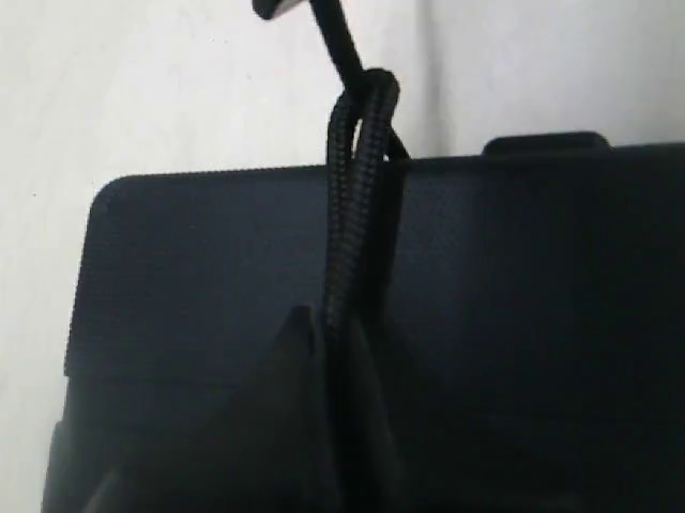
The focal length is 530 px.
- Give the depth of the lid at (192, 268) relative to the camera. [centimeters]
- I'd estimate 14.4 cm.
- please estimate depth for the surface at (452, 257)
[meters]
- 0.123 m from the camera.
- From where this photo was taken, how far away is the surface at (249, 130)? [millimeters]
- About 229 mm from the camera.
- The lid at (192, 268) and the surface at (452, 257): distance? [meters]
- 0.070 m or so.
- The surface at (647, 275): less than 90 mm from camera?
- no
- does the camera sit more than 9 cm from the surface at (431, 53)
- yes
